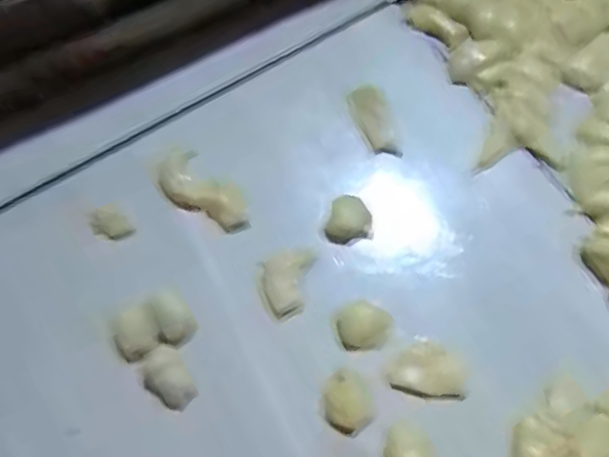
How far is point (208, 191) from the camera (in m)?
0.453
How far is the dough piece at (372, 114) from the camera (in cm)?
49.1
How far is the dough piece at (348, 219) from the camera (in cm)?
45.2
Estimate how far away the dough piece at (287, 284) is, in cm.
43.8
